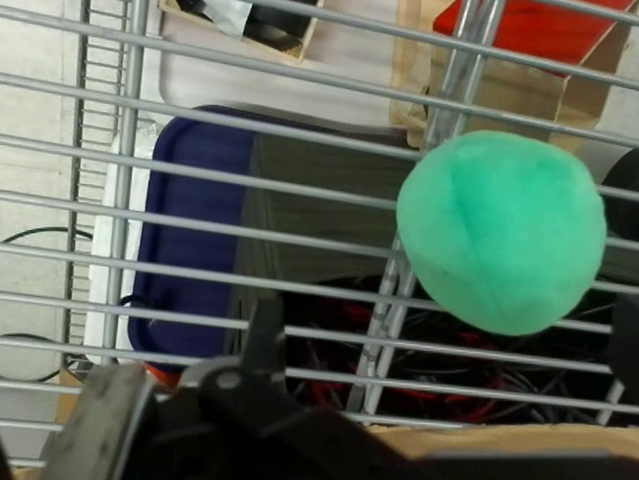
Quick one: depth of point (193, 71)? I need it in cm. Roughly 59.6 cm.
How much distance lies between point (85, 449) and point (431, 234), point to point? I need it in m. It's about 0.115 m.
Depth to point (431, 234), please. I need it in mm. I'd say 181 mm.
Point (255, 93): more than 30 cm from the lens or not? Yes
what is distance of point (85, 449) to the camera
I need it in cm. Its depth is about 9.8 cm.
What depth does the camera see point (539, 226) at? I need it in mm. Depth: 166 mm.
